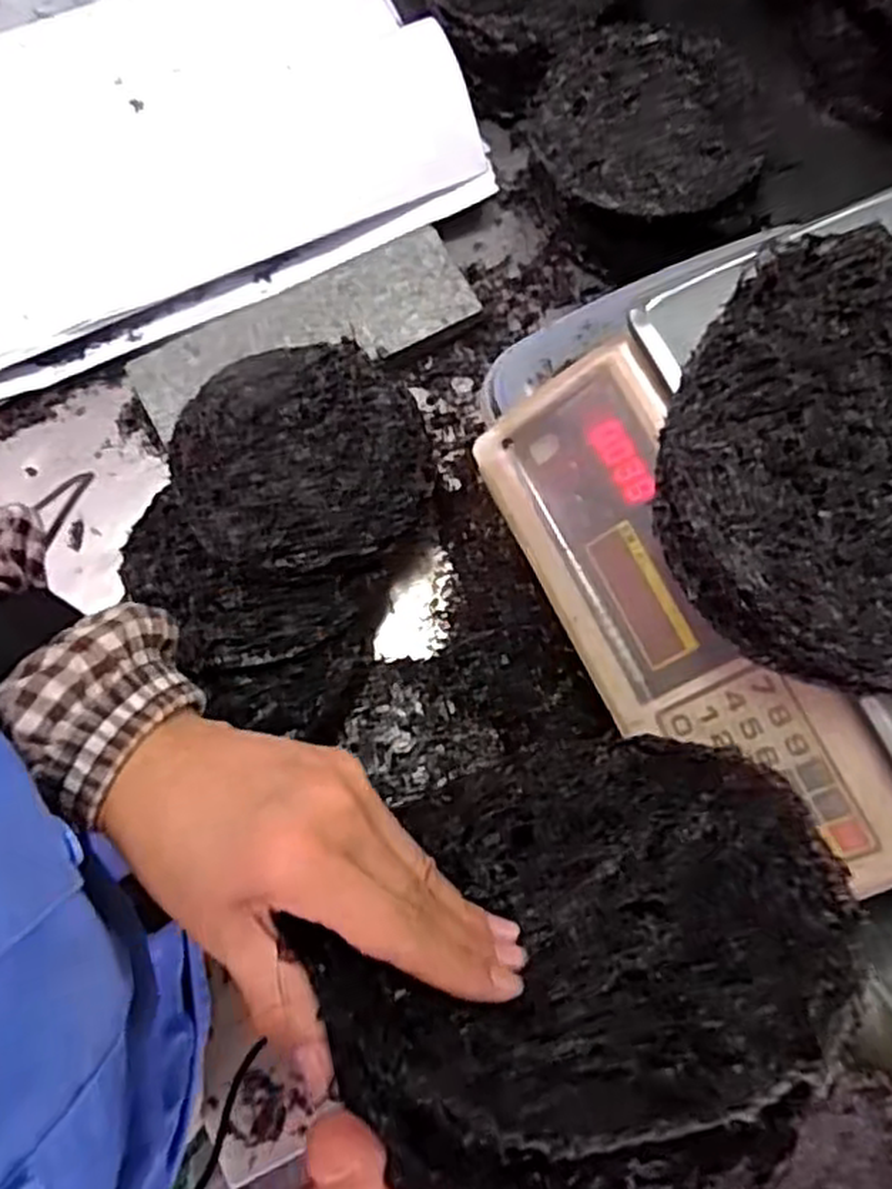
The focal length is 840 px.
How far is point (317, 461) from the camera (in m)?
0.666
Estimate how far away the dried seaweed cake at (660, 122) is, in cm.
72.3
